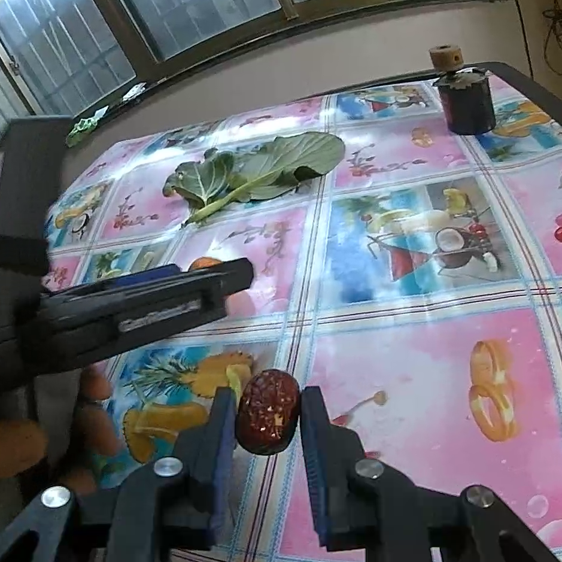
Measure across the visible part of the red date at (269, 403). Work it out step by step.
Actual size ≈ 2.9 cm
Edges: (261, 455), (275, 368)
Size in pixels = √((275 − 261)² + (455 − 368)²) = 88 px
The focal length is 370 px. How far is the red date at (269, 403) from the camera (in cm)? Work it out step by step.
Depth = focal length × actual size ÷ size in pixels = 370 × 2.9 ÷ 88 = 12.2 cm
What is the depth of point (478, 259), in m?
0.197
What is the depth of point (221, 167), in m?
0.399
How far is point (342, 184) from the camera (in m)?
0.320
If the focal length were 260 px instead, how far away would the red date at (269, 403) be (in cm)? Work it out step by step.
Depth = focal length × actual size ÷ size in pixels = 260 × 2.9 ÷ 88 = 8.6 cm
